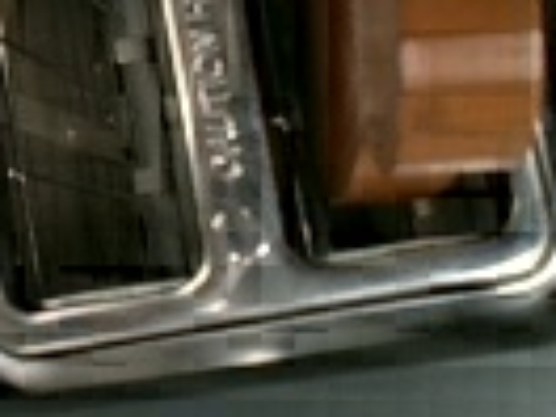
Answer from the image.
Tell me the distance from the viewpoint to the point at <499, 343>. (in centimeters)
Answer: 20.1cm
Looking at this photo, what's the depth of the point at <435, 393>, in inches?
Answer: 7.9in
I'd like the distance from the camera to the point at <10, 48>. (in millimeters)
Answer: 244mm
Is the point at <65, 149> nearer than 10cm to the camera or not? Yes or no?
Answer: No
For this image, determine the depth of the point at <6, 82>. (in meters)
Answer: 0.236m
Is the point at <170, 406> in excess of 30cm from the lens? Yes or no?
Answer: No
